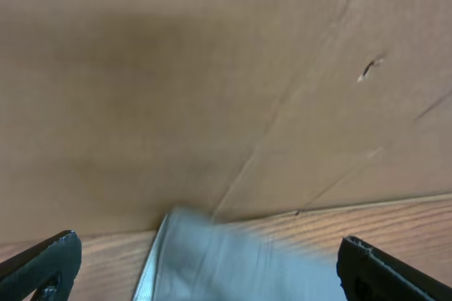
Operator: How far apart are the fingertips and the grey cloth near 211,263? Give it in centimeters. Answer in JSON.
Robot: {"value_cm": 23.2}
